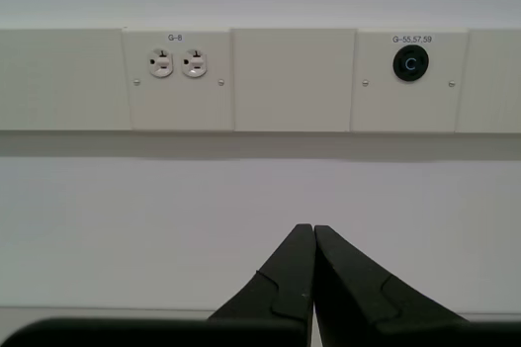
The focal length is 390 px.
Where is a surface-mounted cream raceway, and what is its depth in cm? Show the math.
Position in the image: (44, 80)
Edge pixels: (271, 131), (272, 29)
Size in the image = √((272 - 271)² + (131 - 29)²) = 102 px
Physical size ≈ 11.6 cm
Depth = focal length × physical size / size in the image = 390 × 11.6 / 102 = 44.4 cm
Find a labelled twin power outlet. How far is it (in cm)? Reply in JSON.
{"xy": [178, 63], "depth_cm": 43.0}
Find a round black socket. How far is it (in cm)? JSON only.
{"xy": [409, 63], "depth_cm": 43.6}
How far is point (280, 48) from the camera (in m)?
0.427
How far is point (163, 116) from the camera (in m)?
0.452
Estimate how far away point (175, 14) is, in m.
0.441
